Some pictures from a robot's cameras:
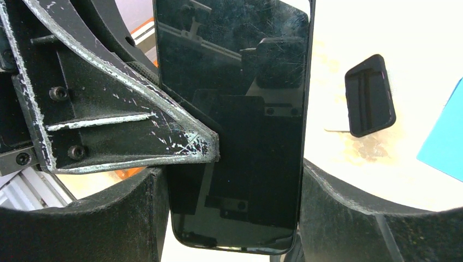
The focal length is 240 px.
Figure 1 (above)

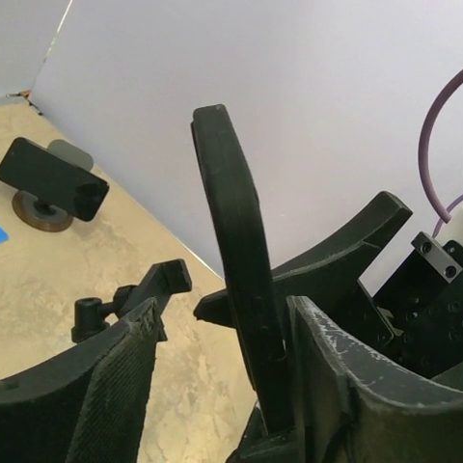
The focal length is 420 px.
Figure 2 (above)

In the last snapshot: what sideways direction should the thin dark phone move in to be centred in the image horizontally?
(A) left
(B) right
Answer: (B) right
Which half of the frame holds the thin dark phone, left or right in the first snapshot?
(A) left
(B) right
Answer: (B) right
